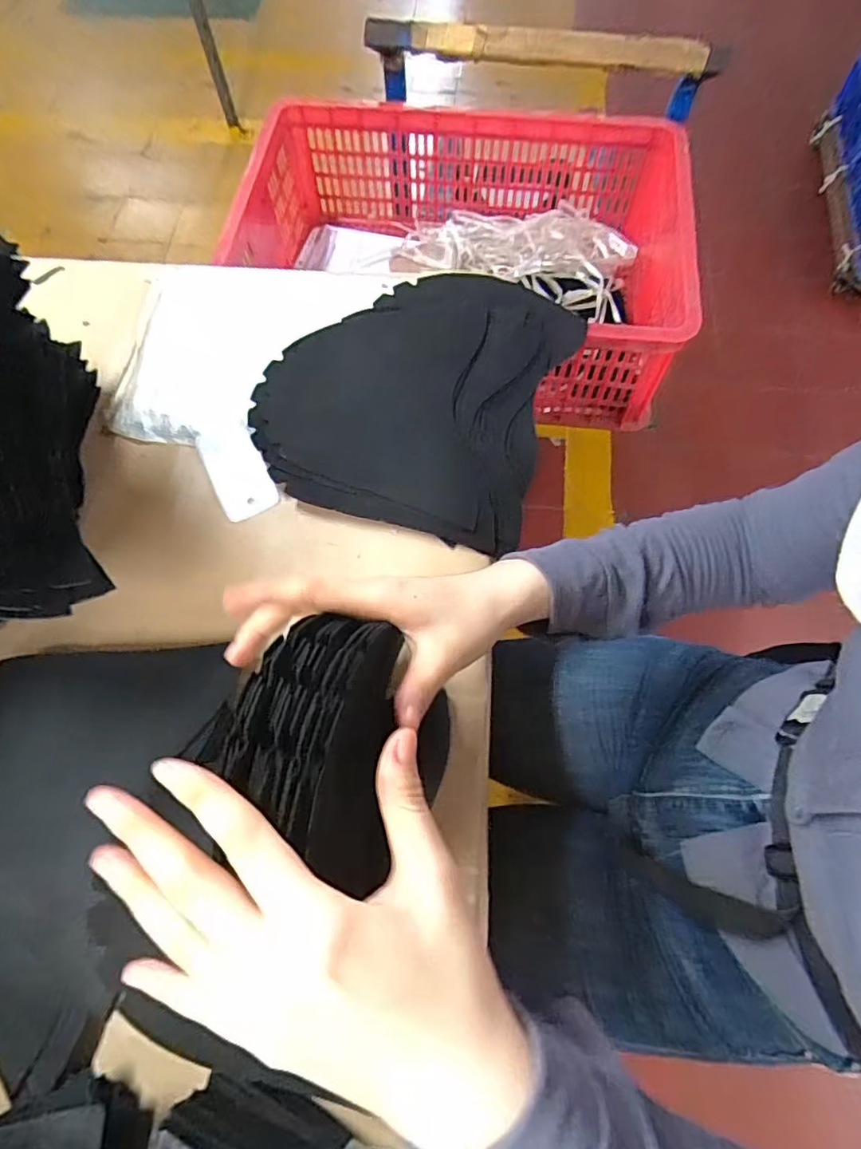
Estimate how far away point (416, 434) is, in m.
0.542
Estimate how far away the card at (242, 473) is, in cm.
54.4
